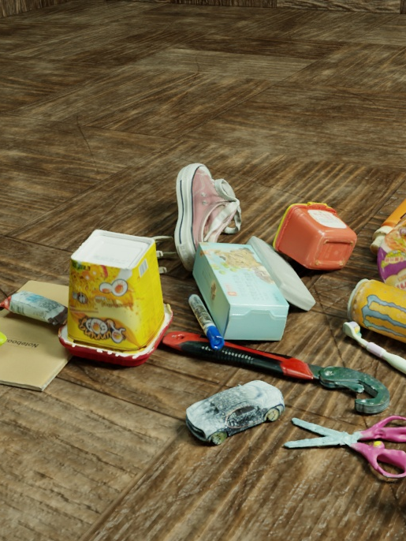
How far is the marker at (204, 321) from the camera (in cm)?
86.5
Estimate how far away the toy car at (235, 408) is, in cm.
72.7
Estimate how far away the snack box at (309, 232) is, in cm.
98.7
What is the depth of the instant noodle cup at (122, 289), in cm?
83.1
